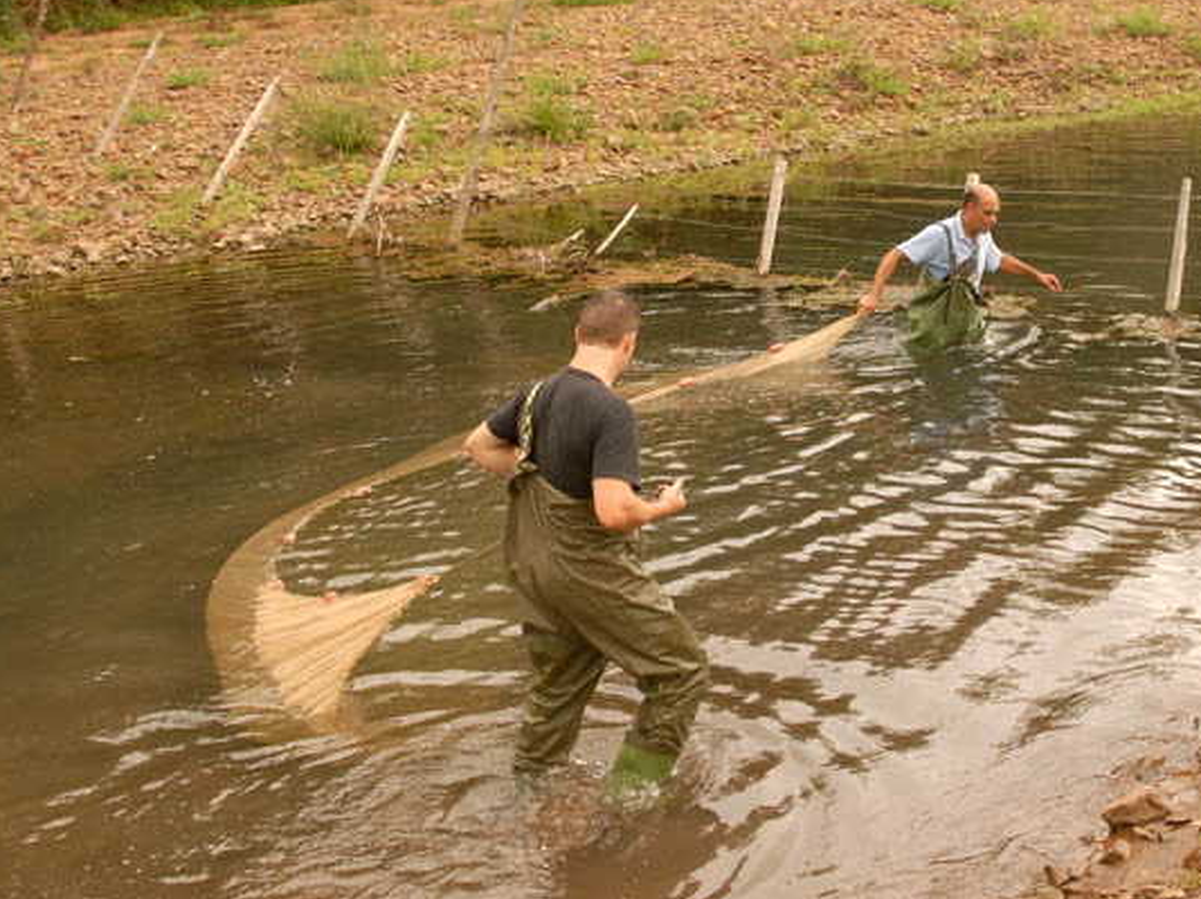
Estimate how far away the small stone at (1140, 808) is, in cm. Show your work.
Endpoints: (1106, 825), (1164, 796)
Real span: about 21.2 cm
Apparent span = sqrt((1164 - 1106)^2 + (825 - 796)^2) = 65 px
Focal length: about 1470 px
Distance from the camera = focal length * real span / apparent span = 1470 * 21.2 / 65 = 479.4 cm
